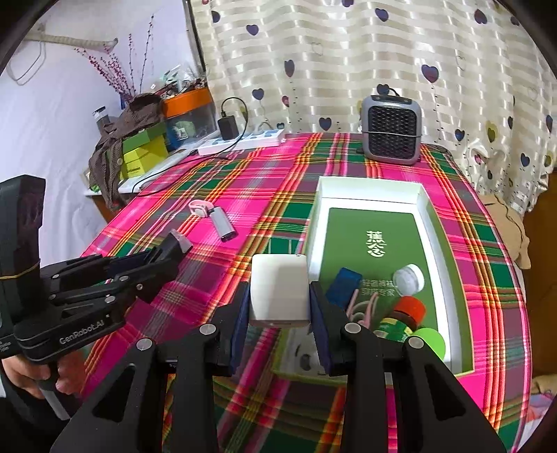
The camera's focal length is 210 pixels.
### I need to know if the spot at (439, 240) is closer than 11 cm to the camera. True or false?
false

### I need to know if the spot at (172, 323) is closer than 40 cm to the camera. True or false?
true

### I need to know if the spot at (446, 246) is closer than 33 cm to the camera. True or false?
true

### I need to know if the spot at (123, 100) is closer than 220 cm to the camera. True or false?
true

### I need to know if the spot at (244, 113) is closer than 100 cm to the camera. True or false?
true

